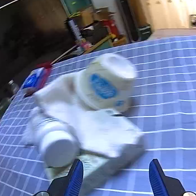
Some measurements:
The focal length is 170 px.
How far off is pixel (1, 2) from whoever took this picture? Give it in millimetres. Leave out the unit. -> 1416
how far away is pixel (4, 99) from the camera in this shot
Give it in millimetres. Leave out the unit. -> 1443
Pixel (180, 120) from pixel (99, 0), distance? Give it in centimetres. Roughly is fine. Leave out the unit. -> 256
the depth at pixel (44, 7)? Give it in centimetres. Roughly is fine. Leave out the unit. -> 172
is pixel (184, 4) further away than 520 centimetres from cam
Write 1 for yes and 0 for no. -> 0
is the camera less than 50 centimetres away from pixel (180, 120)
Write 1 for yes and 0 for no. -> 1
